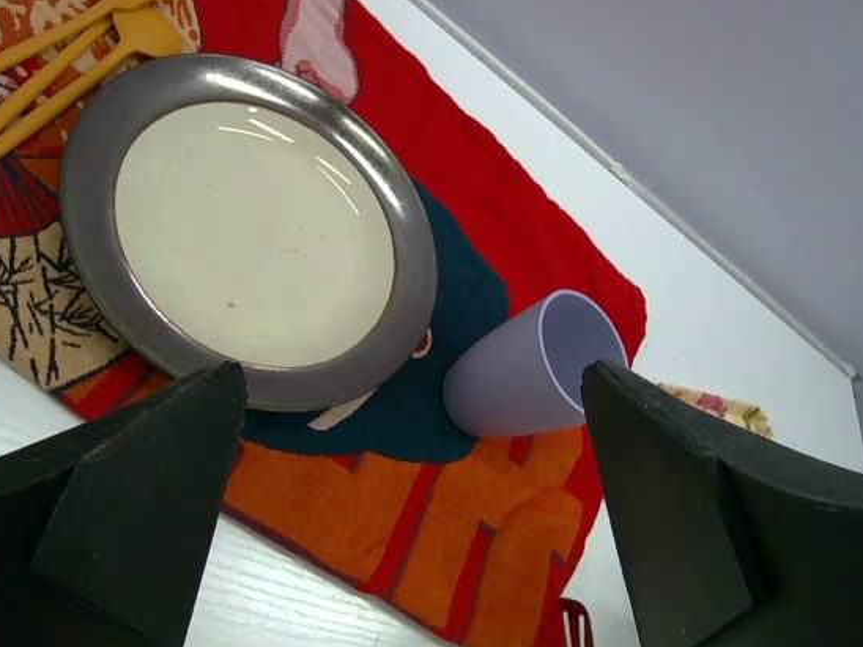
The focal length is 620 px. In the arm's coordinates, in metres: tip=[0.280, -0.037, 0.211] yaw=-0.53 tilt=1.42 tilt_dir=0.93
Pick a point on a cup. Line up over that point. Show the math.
Cup: pixel (520, 377)
Where the gripper would land: (184, 503)
Offset right in the image ≈ 0.151 m
Offset up in the image ≈ 0.073 m
Image right, in the arm's axes = (cos(yaw), sin(yaw)) = (cos(-0.53), sin(-0.53)) = (0.863, -0.506)
Image up, in the arm's axes = (-sin(yaw), cos(yaw)) = (0.506, 0.863)
Move = offset right * image right + offset up * image up = 0.151 * (0.863, -0.506) + 0.073 * (0.506, 0.863) = (0.167, -0.013) m
New position = tip + move = (0.280, -0.037) + (0.167, -0.013) = (0.447, -0.050) m
Length of the move = sqrt(0.167^2 + (-0.013)^2) = 0.168 m
Lined up already (within 0.02 m)? 0.168 >= 0.02, so no
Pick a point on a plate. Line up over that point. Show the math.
Plate: pixel (402, 203)
Where the gripper would land: (184, 503)
Offset right in the image ≈ 0.100 m
Offset up in the image ≈ 0.205 m
Image right, in the arm's axes = (cos(yaw), sin(yaw)) = (cos(-0.53), sin(-0.53)) = (0.863, -0.506)
Image up, in the arm's axes = (-sin(yaw), cos(yaw)) = (0.506, 0.863)
Move = offset right * image right + offset up * image up = 0.100 * (0.863, -0.506) + 0.205 * (0.506, 0.863) = (0.190, 0.126) m
New position = tip + move = (0.280, -0.037) + (0.190, 0.126) = (0.470, 0.089) m
Length of the move = sqrt(0.190^2 + 0.126^2) = 0.228 m
Lined up already (within 0.02 m)? 0.228 >= 0.02, so no
